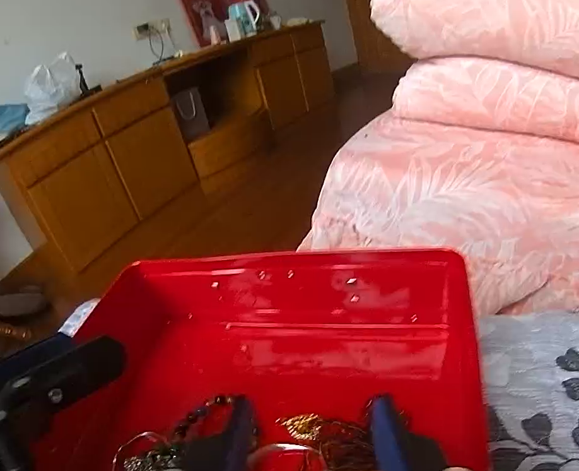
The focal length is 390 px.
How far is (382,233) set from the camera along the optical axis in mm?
632

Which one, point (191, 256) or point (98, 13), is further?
point (98, 13)

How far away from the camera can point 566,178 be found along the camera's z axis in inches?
19.46

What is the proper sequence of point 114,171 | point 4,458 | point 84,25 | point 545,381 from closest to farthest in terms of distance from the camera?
point 4,458 < point 545,381 < point 114,171 < point 84,25

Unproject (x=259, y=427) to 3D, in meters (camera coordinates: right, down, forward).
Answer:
(-0.020, 0.117, 0.218)

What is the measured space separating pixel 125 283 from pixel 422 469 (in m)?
0.266

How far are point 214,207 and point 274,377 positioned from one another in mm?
1484

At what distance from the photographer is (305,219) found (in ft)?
4.718

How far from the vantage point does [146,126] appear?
1595mm

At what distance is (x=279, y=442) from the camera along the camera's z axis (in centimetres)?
20.4

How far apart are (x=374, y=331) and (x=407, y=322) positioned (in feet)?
0.080

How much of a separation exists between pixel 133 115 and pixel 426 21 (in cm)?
130.4

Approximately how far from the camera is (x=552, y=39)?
481 millimetres

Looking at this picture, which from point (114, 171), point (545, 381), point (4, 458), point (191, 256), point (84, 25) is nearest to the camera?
point (4, 458)

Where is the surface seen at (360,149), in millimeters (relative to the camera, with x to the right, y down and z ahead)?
(126, -158, 688)

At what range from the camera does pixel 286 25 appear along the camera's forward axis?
7.544ft

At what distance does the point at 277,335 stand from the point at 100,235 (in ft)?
4.751

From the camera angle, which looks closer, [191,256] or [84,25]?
[191,256]

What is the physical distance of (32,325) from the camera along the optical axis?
128.3cm

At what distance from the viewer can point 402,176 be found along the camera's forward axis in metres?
0.600

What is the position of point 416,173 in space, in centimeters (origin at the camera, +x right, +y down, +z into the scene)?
(19.9, -10.3, 59.3)

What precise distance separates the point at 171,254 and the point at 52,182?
1.871 ft

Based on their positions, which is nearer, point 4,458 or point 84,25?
point 4,458
